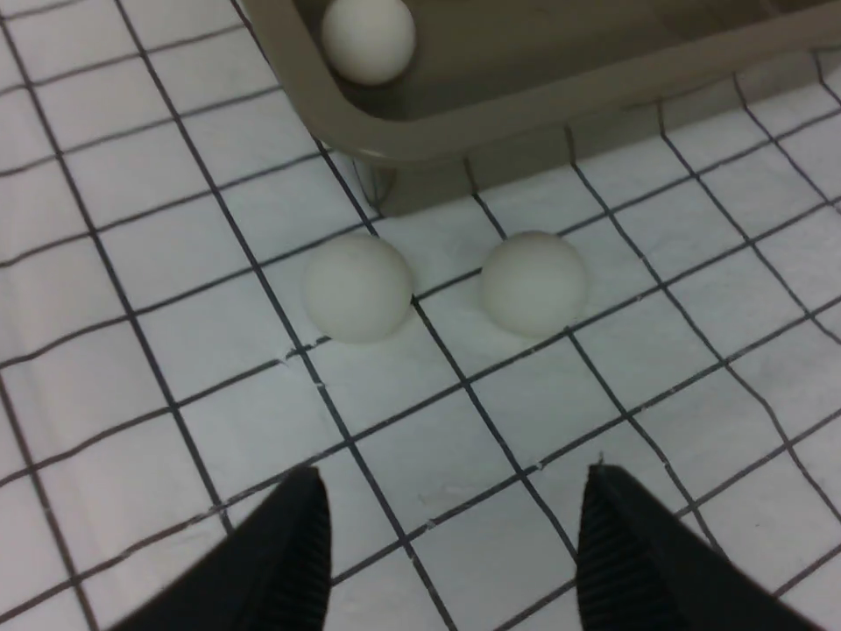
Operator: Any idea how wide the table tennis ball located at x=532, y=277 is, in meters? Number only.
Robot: 0.039
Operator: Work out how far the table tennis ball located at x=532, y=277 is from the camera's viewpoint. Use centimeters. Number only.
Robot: 28.6
